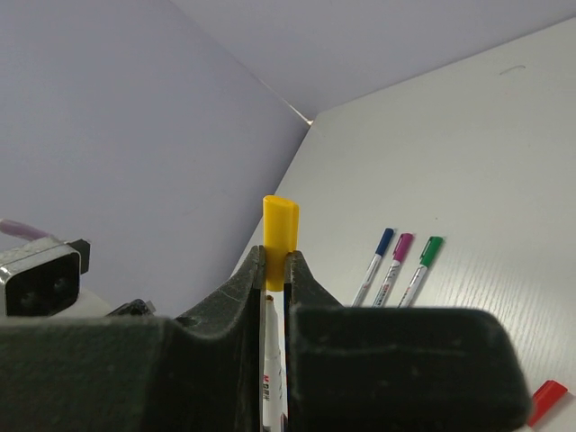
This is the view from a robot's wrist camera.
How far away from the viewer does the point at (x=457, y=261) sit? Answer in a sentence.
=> In camera coordinates, the point at (x=457, y=261) has a depth of 406 mm.
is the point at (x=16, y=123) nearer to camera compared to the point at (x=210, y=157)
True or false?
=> true
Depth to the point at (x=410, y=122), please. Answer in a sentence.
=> The distance between the lens and the point at (x=410, y=122) is 615 mm.
